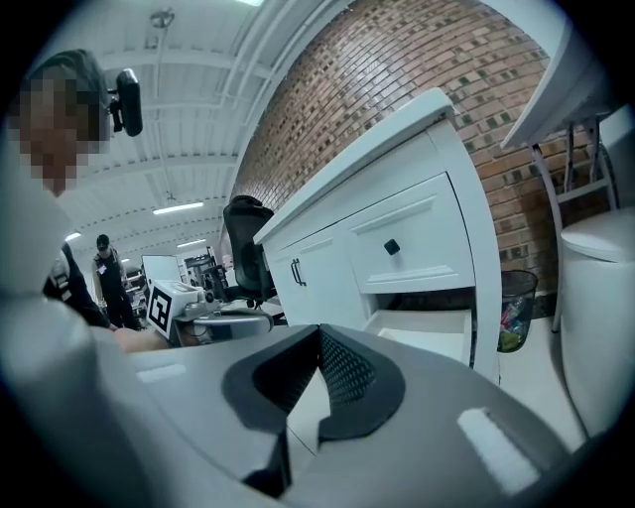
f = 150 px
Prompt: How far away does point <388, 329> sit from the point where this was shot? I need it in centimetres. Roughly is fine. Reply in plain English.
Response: In camera coordinates, point <388, 329> has a depth of 40cm.

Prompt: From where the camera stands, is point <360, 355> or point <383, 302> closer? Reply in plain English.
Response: Checking point <360, 355> against point <383, 302>, the one with less depth is point <360, 355>.

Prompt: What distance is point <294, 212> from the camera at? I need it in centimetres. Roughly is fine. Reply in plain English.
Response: Point <294, 212> lies at roughly 53cm from the camera.

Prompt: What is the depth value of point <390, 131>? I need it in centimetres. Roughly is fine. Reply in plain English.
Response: In camera coordinates, point <390, 131> has a depth of 22cm.

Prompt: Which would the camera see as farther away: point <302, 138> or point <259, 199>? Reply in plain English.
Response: Between point <302, 138> and point <259, 199>, the greater distance from the camera belongs to point <259, 199>.

